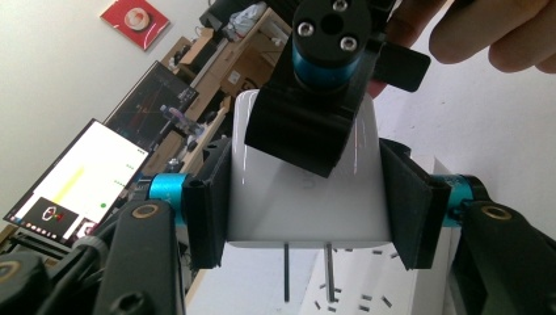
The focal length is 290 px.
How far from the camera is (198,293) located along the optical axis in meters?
0.427

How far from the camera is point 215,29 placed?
116.54 inches

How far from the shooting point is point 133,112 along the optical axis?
1691 millimetres

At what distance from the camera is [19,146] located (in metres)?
2.400

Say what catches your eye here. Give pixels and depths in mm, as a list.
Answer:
- power strip (387,289): 169 mm

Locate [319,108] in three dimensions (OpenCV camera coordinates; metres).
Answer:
(0.012, -0.015, 0.086)

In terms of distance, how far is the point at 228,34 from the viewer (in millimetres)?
2350

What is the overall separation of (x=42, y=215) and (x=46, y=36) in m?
2.057

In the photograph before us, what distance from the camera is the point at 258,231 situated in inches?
2.97

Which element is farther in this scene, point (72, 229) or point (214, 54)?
point (214, 54)

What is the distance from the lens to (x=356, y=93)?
3.44 inches

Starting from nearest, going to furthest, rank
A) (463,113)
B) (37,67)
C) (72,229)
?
(463,113), (72,229), (37,67)

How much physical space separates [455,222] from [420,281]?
0.355 ft

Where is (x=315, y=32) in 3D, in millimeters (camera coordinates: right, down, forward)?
(10, -33, 76)

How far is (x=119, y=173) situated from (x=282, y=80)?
1748 millimetres

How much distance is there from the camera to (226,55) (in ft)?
9.322

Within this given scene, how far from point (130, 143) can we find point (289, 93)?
5.811 feet

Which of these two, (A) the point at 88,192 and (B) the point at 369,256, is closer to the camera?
(B) the point at 369,256
